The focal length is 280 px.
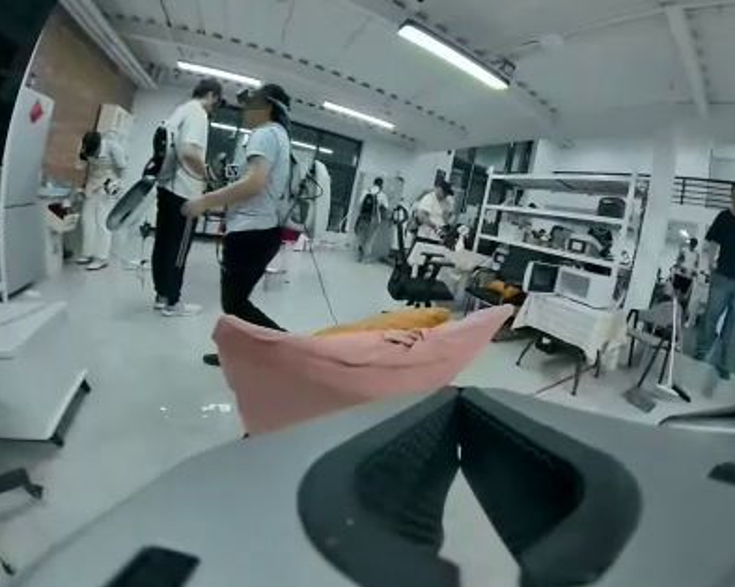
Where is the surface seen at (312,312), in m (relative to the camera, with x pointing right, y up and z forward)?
(-0.514, -0.176, 2.725)

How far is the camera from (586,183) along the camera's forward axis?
7.339ft

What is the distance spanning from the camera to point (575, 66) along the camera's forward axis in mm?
1639

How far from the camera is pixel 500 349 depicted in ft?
7.755

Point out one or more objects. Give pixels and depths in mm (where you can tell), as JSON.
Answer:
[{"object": "pink cloth", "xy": [344, 364], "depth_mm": 401}, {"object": "pillow", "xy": [400, 321]}]

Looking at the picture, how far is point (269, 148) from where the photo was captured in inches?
47.31

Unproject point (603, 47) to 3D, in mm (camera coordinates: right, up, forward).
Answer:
(1825, 2044, 1235)

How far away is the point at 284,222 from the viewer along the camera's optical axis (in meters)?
1.413

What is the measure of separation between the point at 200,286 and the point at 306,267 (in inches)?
68.33

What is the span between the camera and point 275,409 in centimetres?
50.4

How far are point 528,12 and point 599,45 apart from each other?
705mm

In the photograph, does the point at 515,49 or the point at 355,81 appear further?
the point at 355,81

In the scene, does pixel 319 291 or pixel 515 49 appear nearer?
pixel 515 49

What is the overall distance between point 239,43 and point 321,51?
1.122 metres

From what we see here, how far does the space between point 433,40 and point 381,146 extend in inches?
133.95

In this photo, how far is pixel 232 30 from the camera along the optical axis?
2.521 meters

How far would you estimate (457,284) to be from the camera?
125.75 inches

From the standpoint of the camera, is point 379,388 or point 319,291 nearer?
point 379,388
